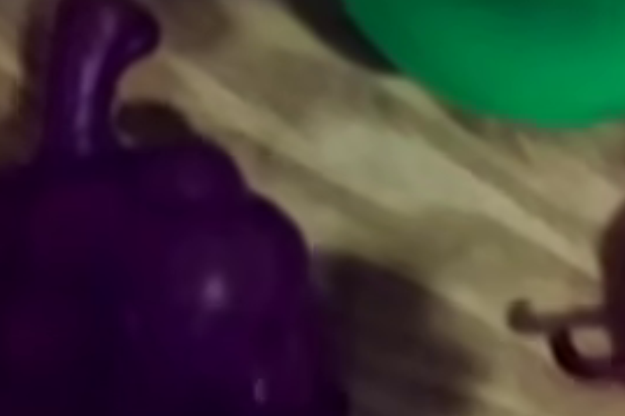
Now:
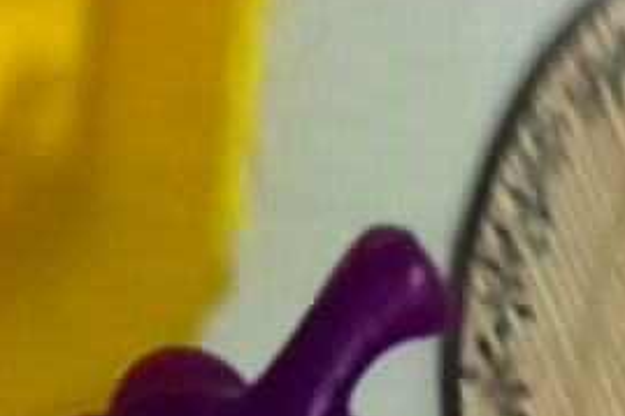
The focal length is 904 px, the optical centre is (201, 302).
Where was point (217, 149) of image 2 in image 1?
out of view
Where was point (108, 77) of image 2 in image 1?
out of view
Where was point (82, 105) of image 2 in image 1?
out of view
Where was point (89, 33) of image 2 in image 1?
out of view
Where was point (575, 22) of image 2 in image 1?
out of view
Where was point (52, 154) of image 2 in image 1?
out of view
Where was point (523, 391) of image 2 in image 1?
out of view
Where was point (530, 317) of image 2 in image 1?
out of view
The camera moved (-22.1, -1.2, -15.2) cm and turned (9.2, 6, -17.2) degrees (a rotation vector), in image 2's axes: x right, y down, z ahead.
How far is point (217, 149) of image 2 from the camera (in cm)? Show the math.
Same point in image 1: out of view, so can't triangulate
Depth by eye ≈ 18.5 cm
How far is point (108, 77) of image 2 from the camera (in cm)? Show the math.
Same point in image 1: out of view, so can't triangulate
Depth by eye ≈ 27.8 cm
